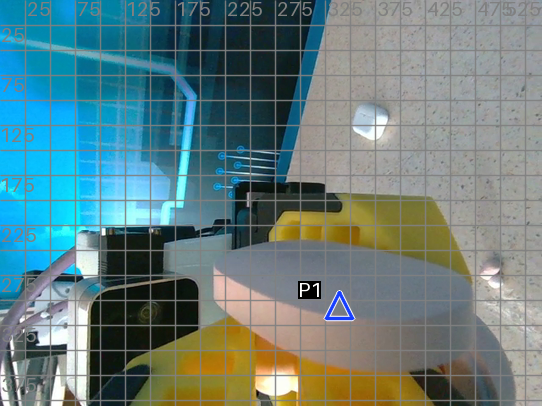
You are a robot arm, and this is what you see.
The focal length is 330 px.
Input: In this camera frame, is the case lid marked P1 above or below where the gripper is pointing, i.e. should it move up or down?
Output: up
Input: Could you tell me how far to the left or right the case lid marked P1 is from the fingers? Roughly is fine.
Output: 1cm right
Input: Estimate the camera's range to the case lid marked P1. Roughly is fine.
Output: 5cm
